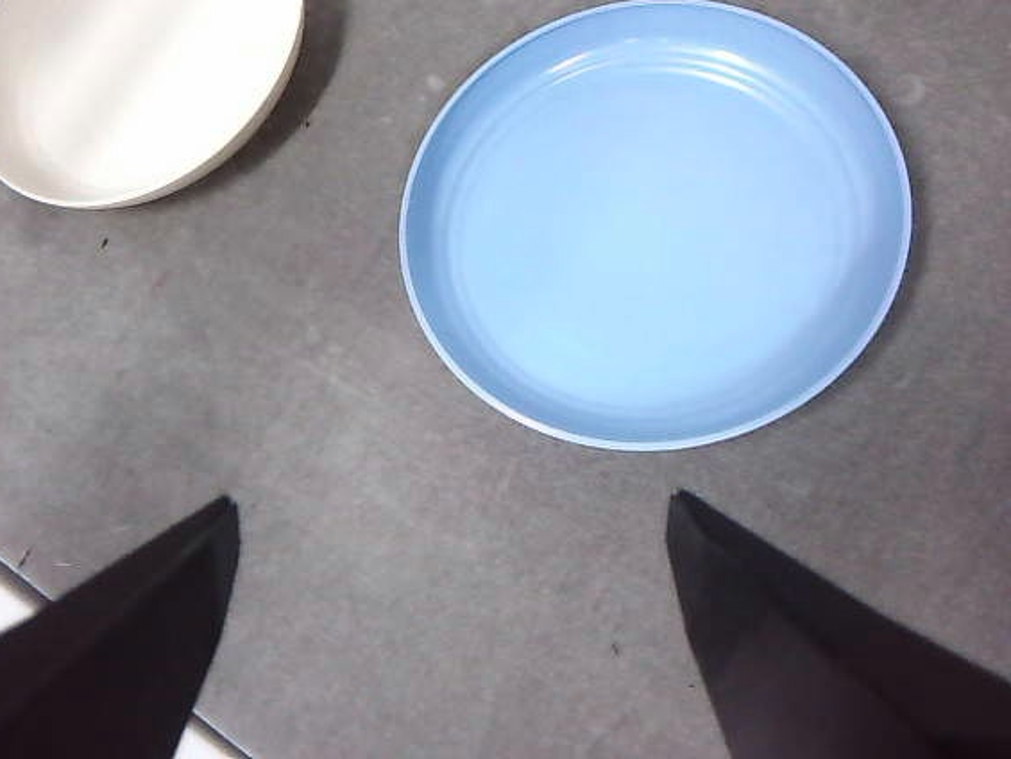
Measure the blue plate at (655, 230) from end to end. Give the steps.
Real span ≈ 20.0 cm
Edge pixels: (401, 224), (909, 224)
Span in pixels = 909 - 401 = 508 px
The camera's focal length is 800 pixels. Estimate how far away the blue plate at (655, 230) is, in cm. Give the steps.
Depth = focal length · real span / span in pixels = 800 · 20.0 / 508 = 31.5 cm
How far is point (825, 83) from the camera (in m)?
0.331
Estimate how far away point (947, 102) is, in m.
0.337
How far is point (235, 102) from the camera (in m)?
0.411
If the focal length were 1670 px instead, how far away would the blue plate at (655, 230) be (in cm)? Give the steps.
Depth = focal length · real span / span in pixels = 1670 · 20.0 / 508 = 65.7 cm
